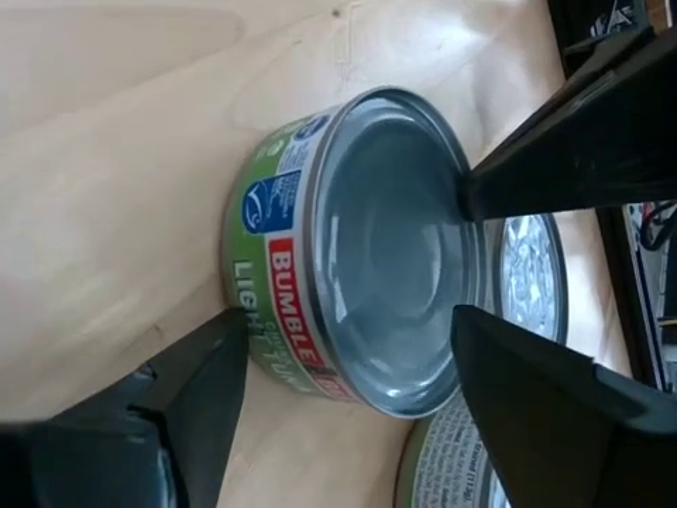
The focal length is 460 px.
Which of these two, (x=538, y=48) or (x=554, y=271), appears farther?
(x=538, y=48)

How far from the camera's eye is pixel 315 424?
136mm

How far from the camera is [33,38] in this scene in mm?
82

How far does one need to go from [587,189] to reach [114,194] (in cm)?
13.0

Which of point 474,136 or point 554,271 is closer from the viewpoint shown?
point 554,271

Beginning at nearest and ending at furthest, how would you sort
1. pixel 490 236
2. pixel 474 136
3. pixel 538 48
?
1. pixel 490 236
2. pixel 474 136
3. pixel 538 48

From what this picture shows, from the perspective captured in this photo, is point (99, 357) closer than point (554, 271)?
Yes

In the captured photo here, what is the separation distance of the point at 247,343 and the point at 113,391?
0.047 metres

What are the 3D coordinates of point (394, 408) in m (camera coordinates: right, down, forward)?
(0.013, 0.037, 0.110)

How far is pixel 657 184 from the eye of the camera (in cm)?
13.5

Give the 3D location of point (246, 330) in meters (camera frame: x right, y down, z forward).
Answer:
(-0.022, 0.018, 0.107)

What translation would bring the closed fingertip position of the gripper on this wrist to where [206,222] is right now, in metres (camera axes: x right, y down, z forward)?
(-0.034, -0.026, 0.001)

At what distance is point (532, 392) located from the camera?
0.251 feet

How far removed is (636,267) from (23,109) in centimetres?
52.8

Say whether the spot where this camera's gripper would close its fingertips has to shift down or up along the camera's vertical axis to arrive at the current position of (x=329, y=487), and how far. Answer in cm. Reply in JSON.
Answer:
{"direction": "down", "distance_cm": 5.3}

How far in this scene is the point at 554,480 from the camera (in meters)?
0.072

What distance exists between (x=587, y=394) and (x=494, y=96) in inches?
9.46

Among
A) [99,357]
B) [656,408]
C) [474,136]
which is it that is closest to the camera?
[656,408]

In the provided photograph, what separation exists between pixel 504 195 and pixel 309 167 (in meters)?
0.076

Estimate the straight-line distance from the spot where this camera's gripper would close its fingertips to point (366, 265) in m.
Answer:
0.016

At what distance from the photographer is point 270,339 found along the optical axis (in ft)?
0.348

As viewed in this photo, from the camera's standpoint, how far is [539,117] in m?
0.150

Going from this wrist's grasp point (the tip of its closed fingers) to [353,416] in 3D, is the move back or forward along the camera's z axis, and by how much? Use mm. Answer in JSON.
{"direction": "forward", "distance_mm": 40}

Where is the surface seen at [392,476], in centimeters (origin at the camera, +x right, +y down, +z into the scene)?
(1.9, 8.0, 16.5)

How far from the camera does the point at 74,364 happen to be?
8.4 centimetres

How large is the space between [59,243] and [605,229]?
0.486 m

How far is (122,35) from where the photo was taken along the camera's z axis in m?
0.096
